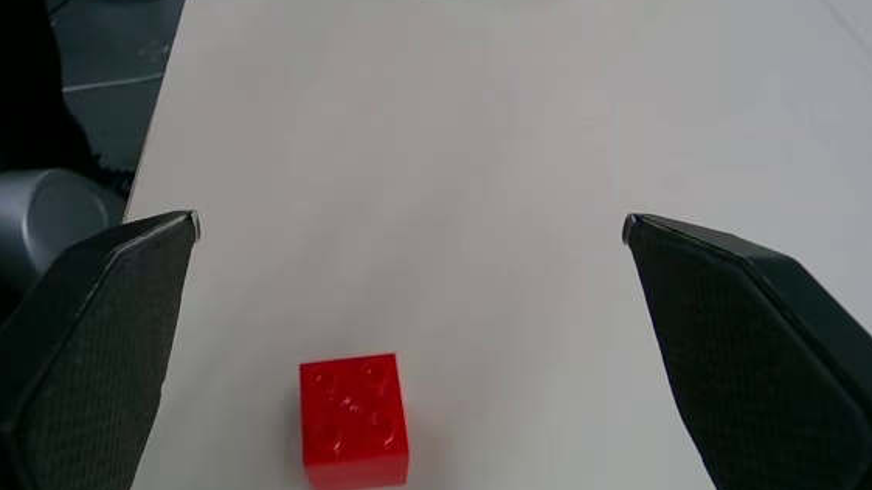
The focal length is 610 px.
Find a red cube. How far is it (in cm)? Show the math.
Location: (354, 420)
Endpoints: (302, 430), (407, 418)
Apparent size = √((407 − 302)² + (430 − 418)²) = 106 px
Physical size ≈ 2.9 cm
Distance = focal length × physical size ÷ apparent size = 610 × 2.9 ÷ 106 = 16.7 cm
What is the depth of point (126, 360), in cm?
7.3
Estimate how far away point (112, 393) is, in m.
0.07
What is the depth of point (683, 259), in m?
0.08
